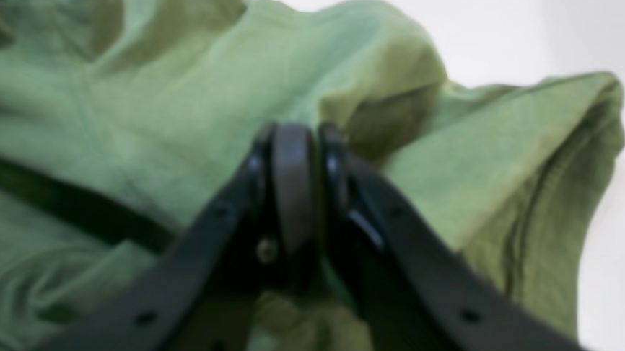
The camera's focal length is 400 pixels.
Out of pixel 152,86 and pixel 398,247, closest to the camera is pixel 398,247.
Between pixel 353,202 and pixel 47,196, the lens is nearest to pixel 353,202.
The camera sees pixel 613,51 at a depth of 8.3 inches.
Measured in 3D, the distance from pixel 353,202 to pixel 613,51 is 8.1 inches.
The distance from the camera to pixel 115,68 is 6.4 inches.
